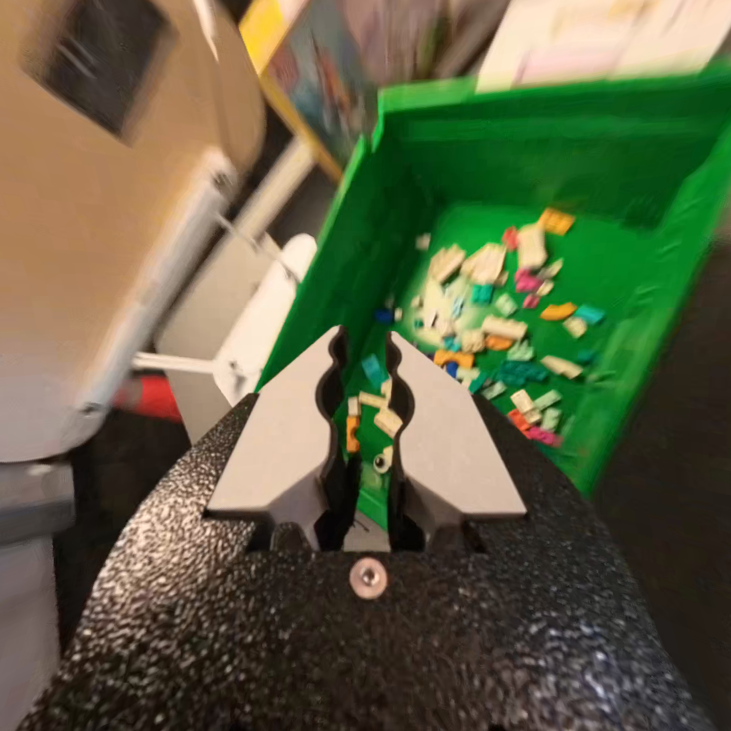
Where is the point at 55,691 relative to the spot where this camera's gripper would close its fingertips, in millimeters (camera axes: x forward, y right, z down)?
(-110, -42, 59)

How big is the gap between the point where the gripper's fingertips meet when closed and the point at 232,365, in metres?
0.278

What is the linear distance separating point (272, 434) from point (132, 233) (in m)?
0.207

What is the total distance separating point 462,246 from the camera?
0.944ft

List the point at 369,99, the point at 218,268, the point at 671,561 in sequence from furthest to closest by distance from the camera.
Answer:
the point at 218,268 > the point at 369,99 > the point at 671,561

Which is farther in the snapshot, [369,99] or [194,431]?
[194,431]

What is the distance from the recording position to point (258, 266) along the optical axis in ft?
1.396

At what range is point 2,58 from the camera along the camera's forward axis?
14.8 cm

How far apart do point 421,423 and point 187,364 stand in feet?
1.004

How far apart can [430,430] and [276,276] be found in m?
0.374

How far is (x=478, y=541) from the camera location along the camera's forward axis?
0.197 feet

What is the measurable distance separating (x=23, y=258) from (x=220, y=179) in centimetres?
12.6

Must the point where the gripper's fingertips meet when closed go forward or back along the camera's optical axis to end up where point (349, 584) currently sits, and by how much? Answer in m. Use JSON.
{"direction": "back", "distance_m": 0.103}

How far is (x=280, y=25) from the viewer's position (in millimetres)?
243

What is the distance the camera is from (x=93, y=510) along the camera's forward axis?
103.9cm

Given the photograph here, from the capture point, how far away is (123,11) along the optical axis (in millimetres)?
158

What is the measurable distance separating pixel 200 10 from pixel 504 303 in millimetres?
266

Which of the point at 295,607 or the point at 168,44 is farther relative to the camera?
the point at 168,44

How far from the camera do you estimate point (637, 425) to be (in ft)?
0.678

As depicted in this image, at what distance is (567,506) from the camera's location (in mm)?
64

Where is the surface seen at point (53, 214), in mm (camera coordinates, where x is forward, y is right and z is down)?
(182, -185, -90)

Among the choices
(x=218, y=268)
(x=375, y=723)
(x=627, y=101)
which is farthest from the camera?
(x=218, y=268)

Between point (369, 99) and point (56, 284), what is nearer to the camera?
point (56, 284)

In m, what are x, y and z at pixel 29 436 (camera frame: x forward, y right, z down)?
(0.231, -0.253, 0.054)

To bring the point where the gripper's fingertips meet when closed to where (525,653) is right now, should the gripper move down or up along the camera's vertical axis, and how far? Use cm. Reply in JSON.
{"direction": "down", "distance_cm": 5.5}

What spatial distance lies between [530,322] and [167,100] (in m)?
0.287

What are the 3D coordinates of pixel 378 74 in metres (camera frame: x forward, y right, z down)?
(0.307, 0.013, -0.291)
